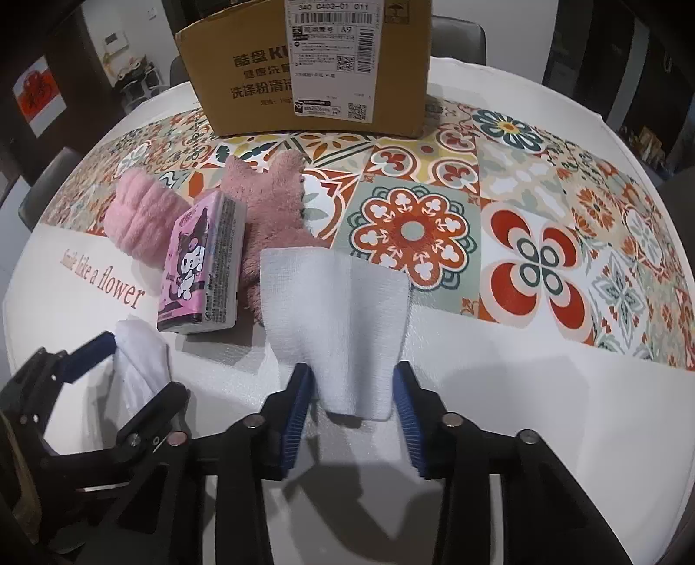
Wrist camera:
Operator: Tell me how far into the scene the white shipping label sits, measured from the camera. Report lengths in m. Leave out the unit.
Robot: 0.174
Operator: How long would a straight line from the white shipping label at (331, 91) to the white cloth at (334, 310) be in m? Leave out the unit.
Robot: 0.187
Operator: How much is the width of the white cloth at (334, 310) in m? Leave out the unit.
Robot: 0.069
